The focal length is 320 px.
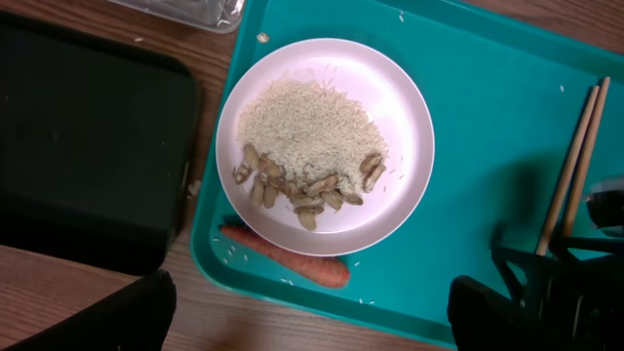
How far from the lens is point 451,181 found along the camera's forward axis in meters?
0.297

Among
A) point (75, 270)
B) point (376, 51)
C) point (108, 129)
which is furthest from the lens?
point (75, 270)

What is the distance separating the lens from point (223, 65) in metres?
0.277

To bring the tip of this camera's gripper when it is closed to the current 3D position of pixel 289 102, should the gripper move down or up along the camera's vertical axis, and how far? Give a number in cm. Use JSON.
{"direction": "up", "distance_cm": 9.8}

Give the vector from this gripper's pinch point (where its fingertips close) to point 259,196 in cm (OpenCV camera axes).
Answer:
(-4.7, -1.6, 19.4)

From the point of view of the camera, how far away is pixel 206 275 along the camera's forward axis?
29.8cm

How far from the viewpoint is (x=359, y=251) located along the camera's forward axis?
12.19 inches

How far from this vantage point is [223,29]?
0.267 metres

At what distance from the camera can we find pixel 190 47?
27.3cm

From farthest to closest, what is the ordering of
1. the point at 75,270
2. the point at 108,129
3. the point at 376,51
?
1. the point at 75,270
2. the point at 108,129
3. the point at 376,51

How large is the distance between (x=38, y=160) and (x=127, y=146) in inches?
3.31

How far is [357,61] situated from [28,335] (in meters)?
0.429

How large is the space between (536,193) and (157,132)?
360 mm

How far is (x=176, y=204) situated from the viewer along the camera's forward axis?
0.946 ft

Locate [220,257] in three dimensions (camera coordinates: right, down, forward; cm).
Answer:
(-9.0, 8.0, 31.1)

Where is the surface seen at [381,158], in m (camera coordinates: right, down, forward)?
(0.062, -0.016, 0.286)

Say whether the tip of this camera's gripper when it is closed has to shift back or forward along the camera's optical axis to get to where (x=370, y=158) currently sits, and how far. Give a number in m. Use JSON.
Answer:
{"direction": "forward", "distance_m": 0.189}

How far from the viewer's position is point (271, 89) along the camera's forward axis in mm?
272

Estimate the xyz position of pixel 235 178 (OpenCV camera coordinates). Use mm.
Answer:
(-69, 2, 283)

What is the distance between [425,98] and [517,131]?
9.1 cm

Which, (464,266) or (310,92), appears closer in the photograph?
(310,92)

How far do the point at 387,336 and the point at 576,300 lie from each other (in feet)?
0.603

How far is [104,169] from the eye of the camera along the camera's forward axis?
291mm

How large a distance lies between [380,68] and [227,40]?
134 mm

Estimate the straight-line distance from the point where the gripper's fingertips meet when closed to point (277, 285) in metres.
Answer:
0.234

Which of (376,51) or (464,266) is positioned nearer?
(376,51)

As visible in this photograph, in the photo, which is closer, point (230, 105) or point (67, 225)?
point (230, 105)
